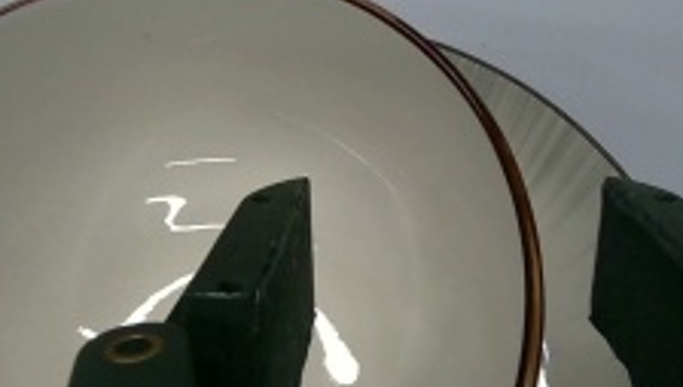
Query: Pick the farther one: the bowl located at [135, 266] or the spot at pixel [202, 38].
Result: The bowl located at [135, 266].
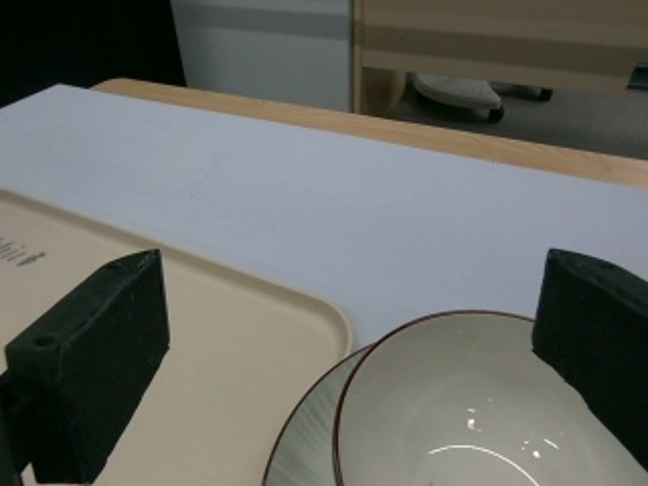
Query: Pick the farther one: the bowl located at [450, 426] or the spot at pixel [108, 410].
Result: The bowl located at [450, 426].
